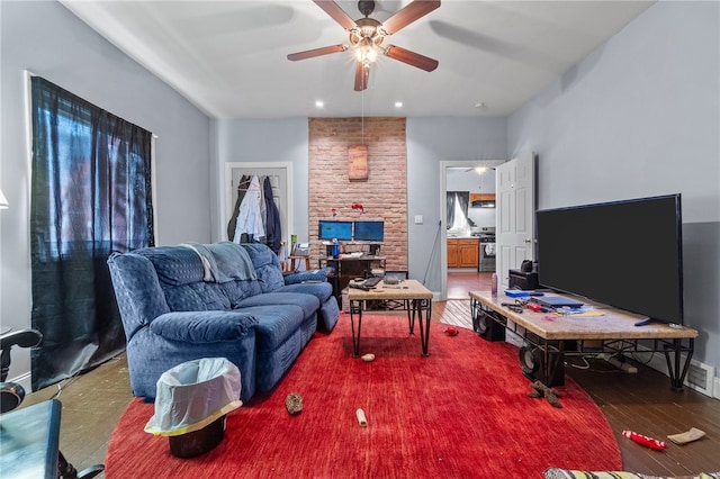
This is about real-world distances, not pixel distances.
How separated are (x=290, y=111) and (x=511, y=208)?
3.45m

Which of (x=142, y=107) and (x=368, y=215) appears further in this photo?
(x=368, y=215)

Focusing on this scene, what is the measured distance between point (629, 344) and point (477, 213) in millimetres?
6535

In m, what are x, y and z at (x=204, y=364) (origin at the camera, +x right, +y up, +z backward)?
(-0.84, -0.68, -1.68)

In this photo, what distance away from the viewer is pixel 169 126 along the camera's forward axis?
3803mm

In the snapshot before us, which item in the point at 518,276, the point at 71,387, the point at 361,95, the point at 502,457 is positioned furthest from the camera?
the point at 361,95

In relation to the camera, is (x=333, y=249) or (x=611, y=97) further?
(x=333, y=249)

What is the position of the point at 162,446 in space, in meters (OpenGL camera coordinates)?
(-0.95, -1.00, -1.51)

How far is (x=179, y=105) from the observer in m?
3.99

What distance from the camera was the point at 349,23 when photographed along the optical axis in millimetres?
2201

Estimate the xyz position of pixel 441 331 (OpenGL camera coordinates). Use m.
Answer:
(0.86, -0.97, -3.29)

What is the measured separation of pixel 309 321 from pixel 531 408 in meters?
1.83

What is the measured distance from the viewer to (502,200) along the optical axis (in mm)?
4508

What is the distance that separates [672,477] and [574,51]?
3438 millimetres

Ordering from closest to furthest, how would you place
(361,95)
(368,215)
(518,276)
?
(518,276) → (361,95) → (368,215)

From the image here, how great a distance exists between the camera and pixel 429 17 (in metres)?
2.53

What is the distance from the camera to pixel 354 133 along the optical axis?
4.88 meters

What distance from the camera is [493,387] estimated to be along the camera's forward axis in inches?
81.7

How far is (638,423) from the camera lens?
170 centimetres

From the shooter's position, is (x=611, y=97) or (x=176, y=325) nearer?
(x=176, y=325)

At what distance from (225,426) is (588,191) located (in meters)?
3.70

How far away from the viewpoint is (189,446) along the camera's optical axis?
56.2 inches

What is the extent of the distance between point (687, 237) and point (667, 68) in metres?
1.26
